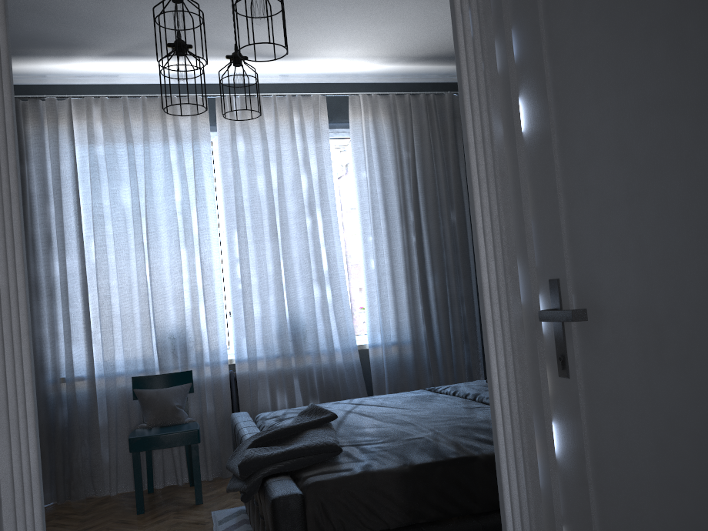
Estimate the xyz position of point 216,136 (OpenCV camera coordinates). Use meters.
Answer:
(-1.09, -1.02, 5.46)

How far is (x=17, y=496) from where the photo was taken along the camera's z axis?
1.29m

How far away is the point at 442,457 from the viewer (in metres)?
2.52

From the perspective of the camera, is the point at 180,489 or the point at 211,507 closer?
the point at 211,507

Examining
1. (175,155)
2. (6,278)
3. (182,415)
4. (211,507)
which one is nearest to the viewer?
(6,278)

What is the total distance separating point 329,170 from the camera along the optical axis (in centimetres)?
526

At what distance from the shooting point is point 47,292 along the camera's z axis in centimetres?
471

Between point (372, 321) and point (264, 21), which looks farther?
point (372, 321)

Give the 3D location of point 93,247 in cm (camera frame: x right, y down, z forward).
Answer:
(-181, -13, 480)

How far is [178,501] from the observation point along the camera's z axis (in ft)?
14.4

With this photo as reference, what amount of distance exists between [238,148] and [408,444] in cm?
309

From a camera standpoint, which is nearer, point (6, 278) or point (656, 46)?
point (656, 46)

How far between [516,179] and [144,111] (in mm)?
3962

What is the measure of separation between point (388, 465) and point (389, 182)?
3.17 metres

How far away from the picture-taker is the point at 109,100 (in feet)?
16.1

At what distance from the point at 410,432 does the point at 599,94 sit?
186 centimetres

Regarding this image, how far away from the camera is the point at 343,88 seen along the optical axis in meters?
5.56

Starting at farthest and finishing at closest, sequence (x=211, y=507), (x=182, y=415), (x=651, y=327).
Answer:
1. (x=182, y=415)
2. (x=211, y=507)
3. (x=651, y=327)

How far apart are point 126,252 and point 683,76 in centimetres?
433

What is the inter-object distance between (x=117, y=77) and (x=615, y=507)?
4.80 meters

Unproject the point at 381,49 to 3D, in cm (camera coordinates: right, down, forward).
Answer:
(20, -159, 504)

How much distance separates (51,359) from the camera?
15.4 feet

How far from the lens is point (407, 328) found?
5309 millimetres
